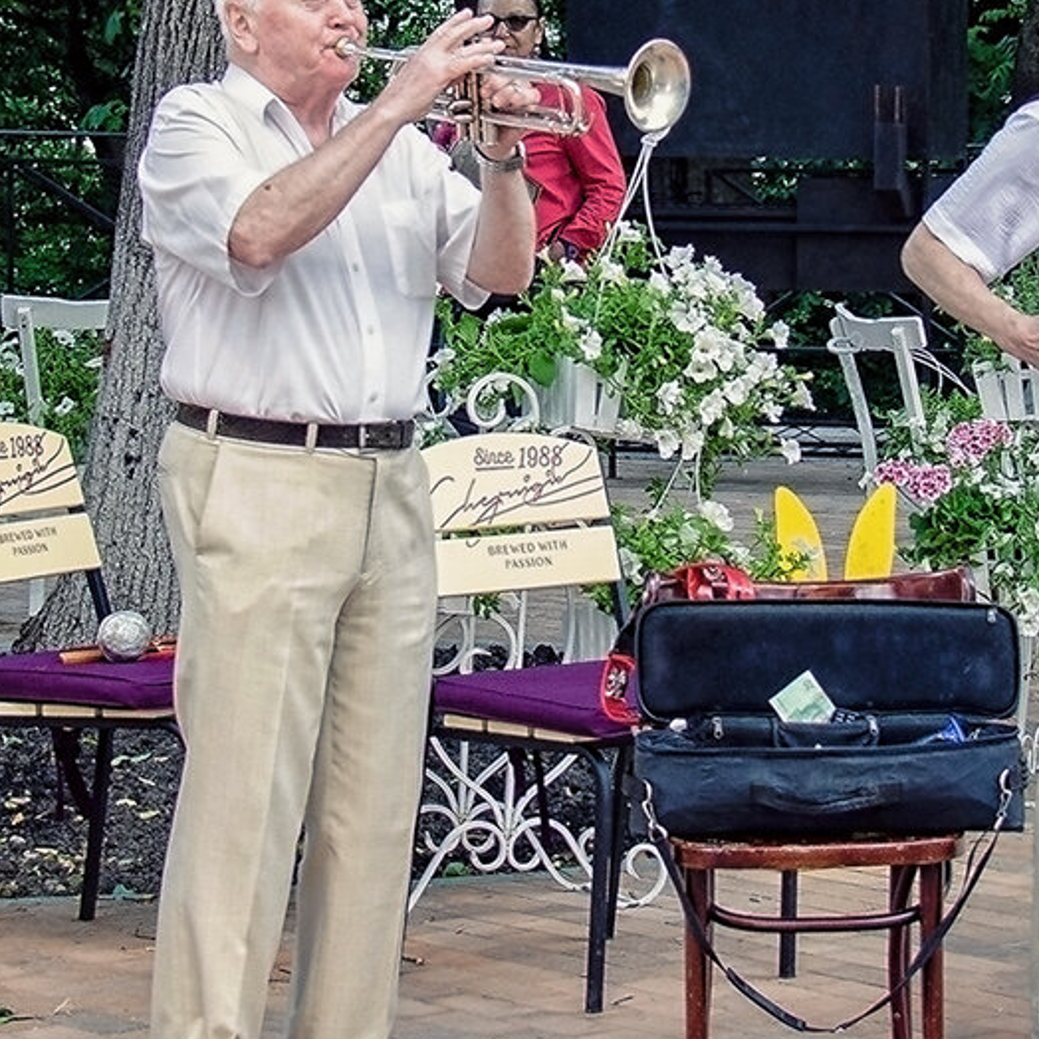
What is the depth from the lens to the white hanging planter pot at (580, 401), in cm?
764.8
